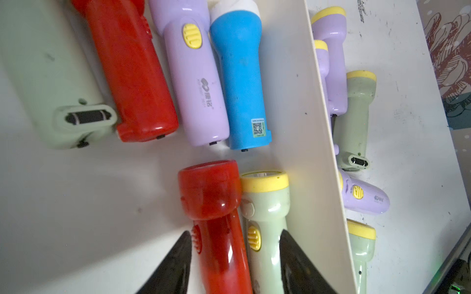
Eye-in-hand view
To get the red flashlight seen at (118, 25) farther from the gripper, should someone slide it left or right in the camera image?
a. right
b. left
b
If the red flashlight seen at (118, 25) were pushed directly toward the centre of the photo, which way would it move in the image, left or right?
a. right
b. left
a
